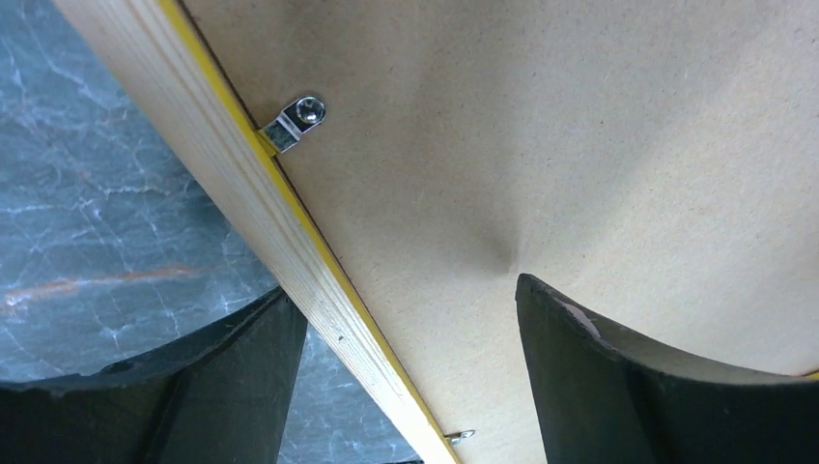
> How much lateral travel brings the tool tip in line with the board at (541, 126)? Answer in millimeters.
right by 38 millimeters
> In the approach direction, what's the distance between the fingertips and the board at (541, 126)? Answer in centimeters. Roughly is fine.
2 centimeters
